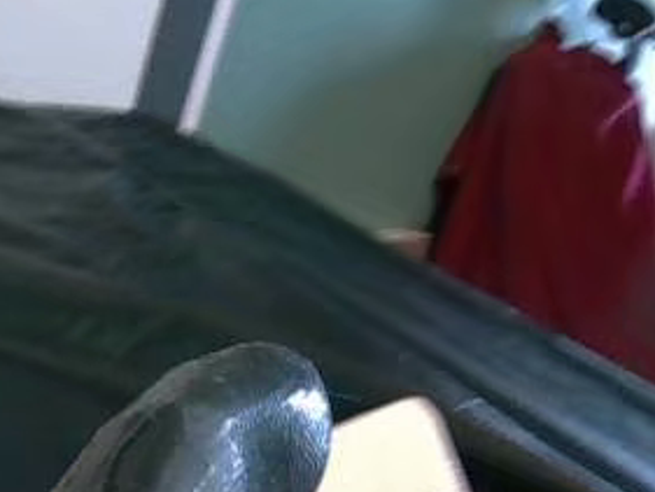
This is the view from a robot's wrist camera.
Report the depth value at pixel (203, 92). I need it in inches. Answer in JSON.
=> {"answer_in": 41.1}
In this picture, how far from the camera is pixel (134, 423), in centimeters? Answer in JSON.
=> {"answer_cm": 7.7}
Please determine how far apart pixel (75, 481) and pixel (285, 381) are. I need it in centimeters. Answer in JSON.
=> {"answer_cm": 2.7}
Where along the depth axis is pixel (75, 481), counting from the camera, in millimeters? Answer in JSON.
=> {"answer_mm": 71}
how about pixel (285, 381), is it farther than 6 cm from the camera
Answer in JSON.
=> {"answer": true}
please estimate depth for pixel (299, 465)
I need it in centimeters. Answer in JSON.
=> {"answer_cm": 9.3}
